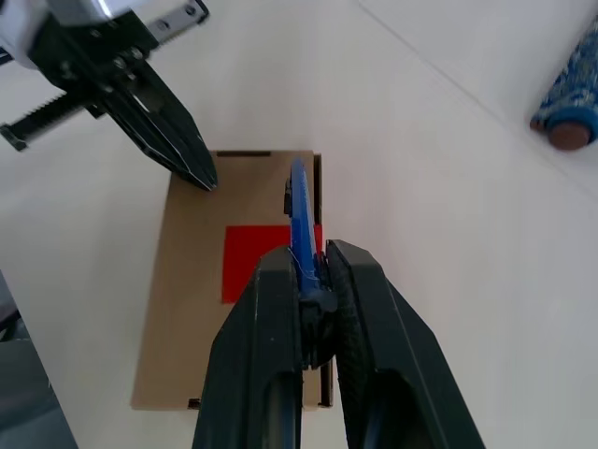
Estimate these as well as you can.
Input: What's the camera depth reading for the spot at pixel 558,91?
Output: 0.299m
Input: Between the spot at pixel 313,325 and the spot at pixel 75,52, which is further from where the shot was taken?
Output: the spot at pixel 75,52
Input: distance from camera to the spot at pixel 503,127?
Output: 0.304m
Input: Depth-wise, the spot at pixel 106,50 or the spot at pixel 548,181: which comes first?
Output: the spot at pixel 106,50
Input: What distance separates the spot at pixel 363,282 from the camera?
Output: 0.071m
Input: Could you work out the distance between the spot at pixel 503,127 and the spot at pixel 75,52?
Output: 0.302m
